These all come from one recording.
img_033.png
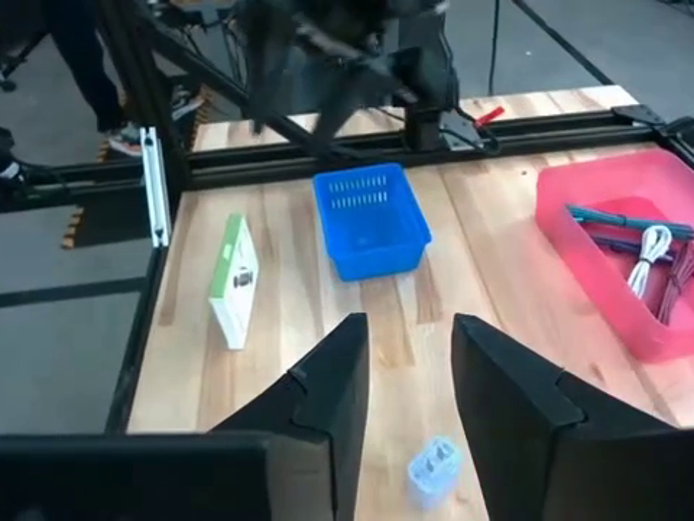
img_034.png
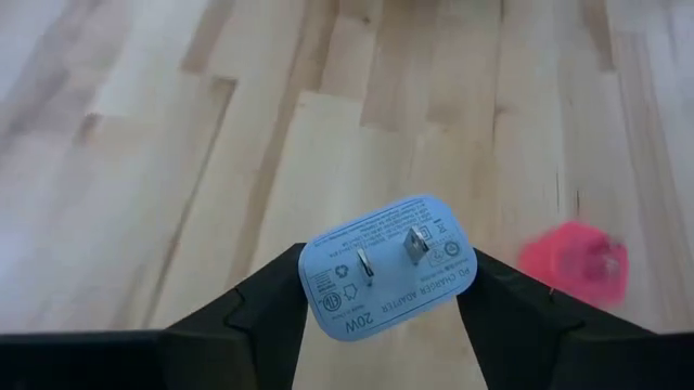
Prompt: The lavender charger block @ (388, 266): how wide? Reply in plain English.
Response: A grasp on the lavender charger block @ (388, 266) requires a jaw opening of about 25 mm.

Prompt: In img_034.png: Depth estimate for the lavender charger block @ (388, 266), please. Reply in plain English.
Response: From the lens, the lavender charger block @ (388, 266) is about 81 mm away.

